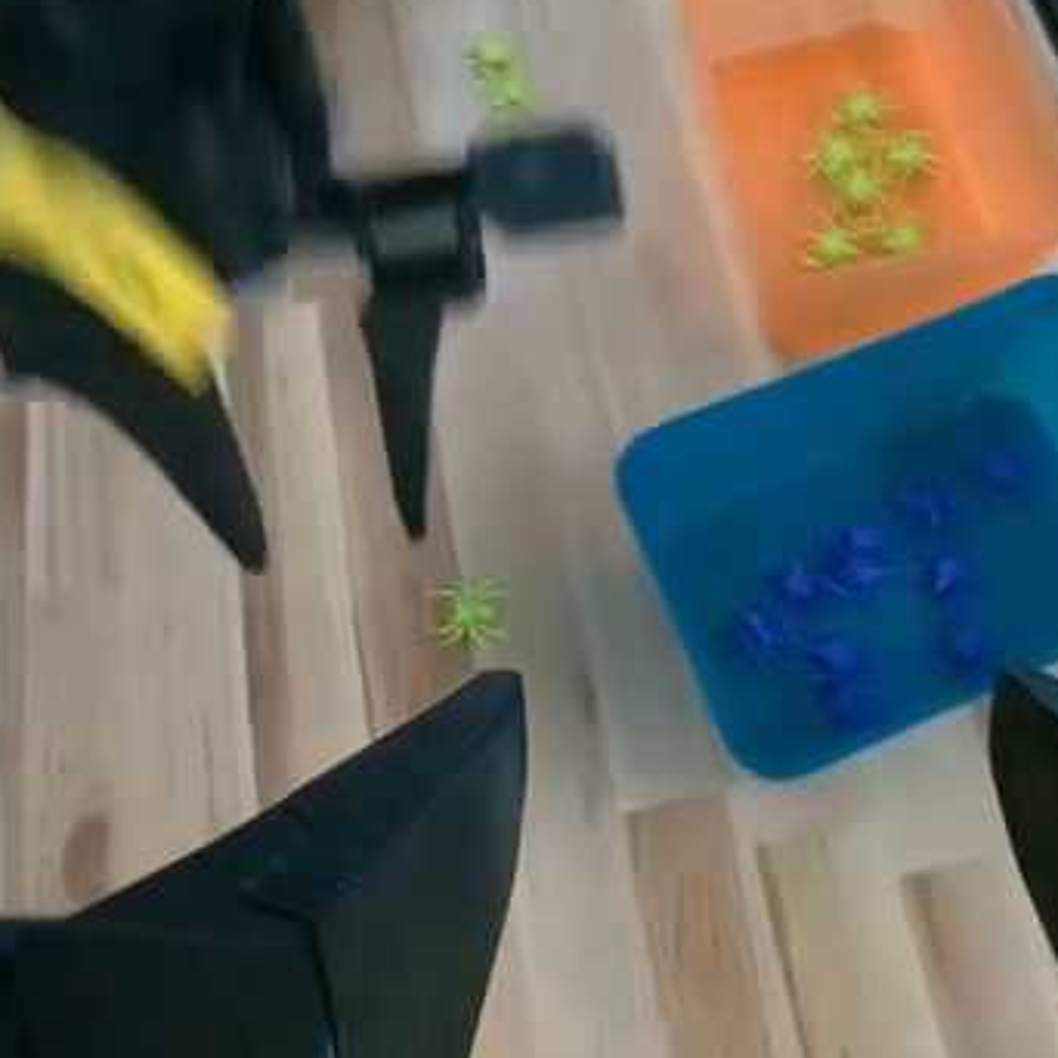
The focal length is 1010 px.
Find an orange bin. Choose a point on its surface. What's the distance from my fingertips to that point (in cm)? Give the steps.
Where the fingertips would meet: at (775, 708), depth ≈ 10.9 cm
Orange bin: at (799, 44), depth ≈ 48.3 cm
Ahead = object depth − fingertip depth = 48.3 − 10.9 = 37.4 cm
Right of the fingertips ≈ 4.8 cm
Down from the fingertips ≈ -25.6 cm
Distance = √(ahead² + right² + down²) = √(37.4² + 4.8² + (-25.6)²) = 45.6 cm
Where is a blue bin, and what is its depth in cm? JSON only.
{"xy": [923, 518], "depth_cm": 39.2}
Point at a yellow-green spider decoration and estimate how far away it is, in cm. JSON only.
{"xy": [468, 598], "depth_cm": 39.5}
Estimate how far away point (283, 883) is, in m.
0.061
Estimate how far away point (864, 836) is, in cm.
35.8
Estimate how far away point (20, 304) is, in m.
0.221
